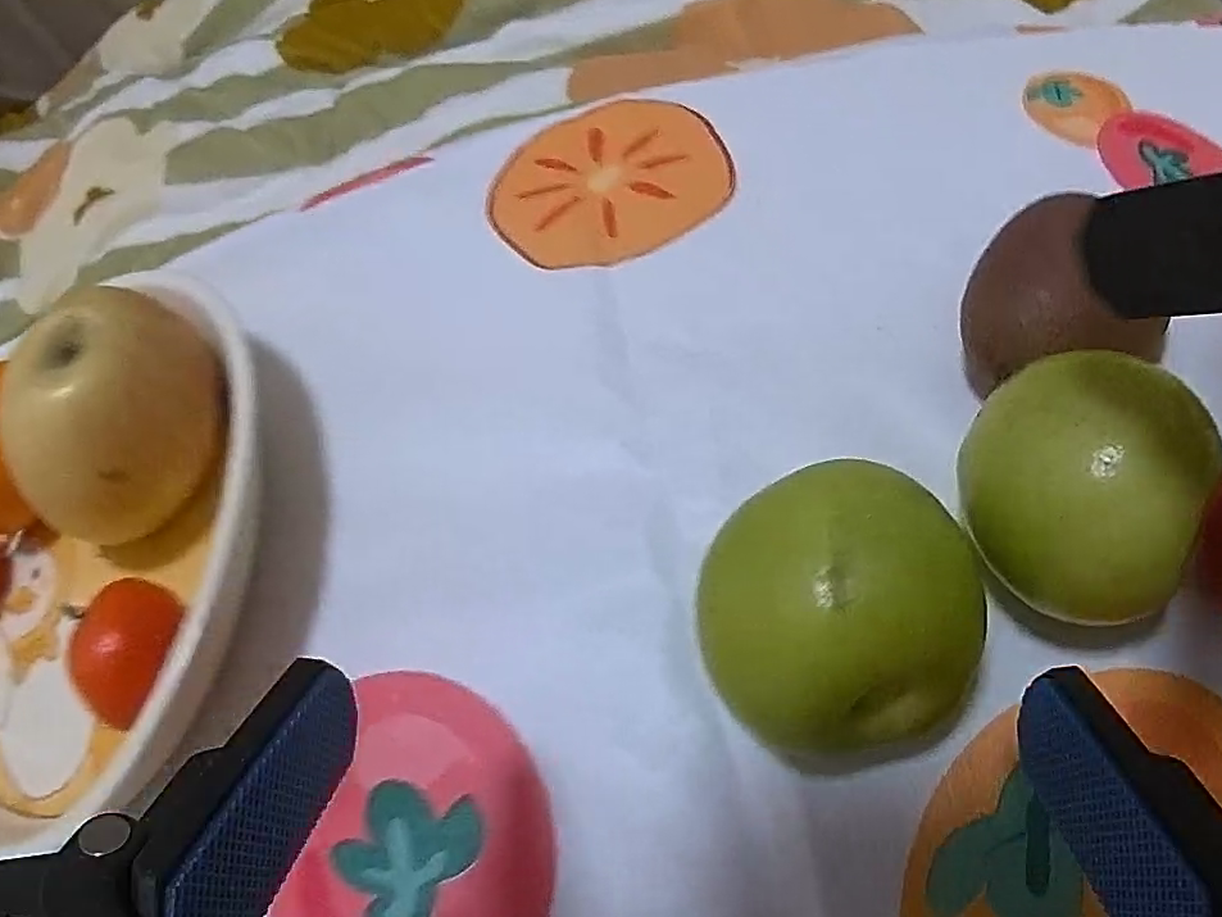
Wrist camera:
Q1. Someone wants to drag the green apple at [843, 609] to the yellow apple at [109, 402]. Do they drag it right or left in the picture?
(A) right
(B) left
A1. (B)

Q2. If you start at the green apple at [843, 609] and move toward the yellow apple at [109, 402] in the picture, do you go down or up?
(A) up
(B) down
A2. (A)

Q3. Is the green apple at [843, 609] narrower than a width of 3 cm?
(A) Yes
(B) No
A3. (B)

